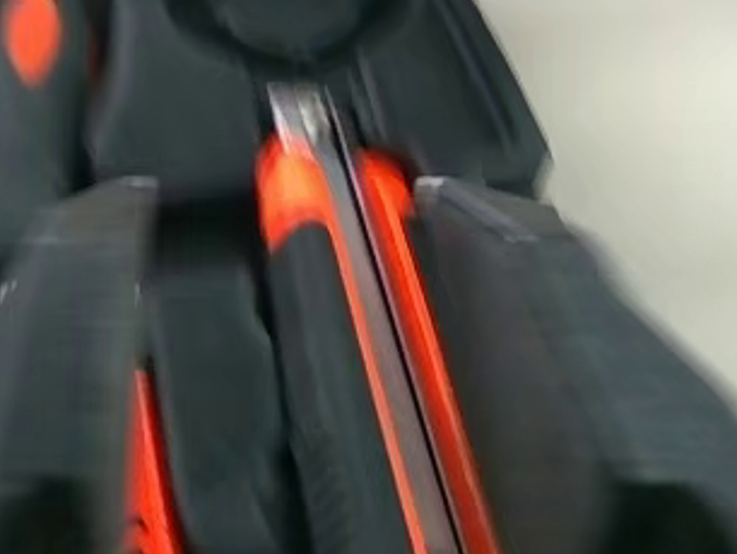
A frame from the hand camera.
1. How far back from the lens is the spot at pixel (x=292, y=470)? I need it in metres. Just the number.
0.150
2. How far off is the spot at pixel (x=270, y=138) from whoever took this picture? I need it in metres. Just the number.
0.186
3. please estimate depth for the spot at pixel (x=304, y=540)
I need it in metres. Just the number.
0.146
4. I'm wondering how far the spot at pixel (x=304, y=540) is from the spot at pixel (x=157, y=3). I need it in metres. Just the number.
0.123
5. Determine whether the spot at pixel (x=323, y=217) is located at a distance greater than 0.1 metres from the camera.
yes
